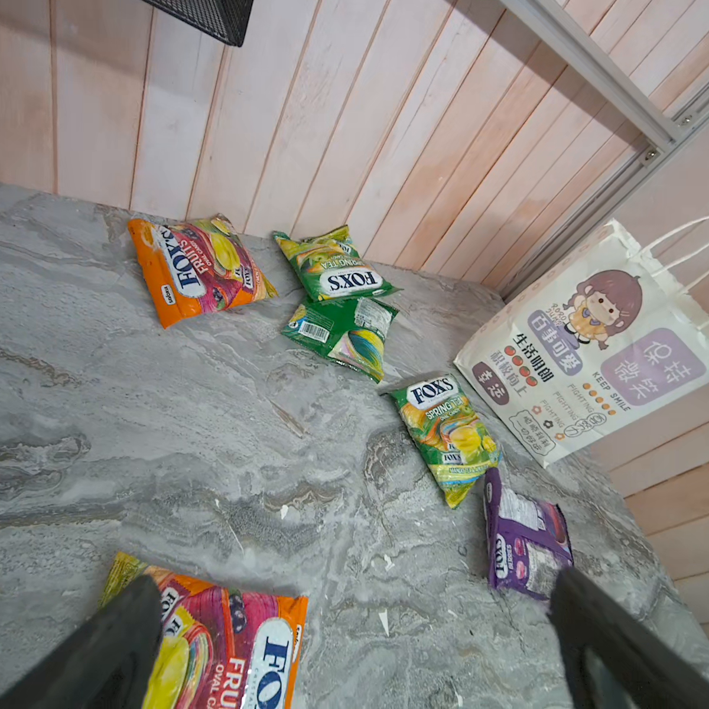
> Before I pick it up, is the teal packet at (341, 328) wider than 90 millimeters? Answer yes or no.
yes
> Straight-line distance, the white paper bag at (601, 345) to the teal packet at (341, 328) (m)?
about 0.337 meters
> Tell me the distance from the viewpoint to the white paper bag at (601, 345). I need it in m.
about 0.513 meters
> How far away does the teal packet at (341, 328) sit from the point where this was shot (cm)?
about 51.3 centimeters
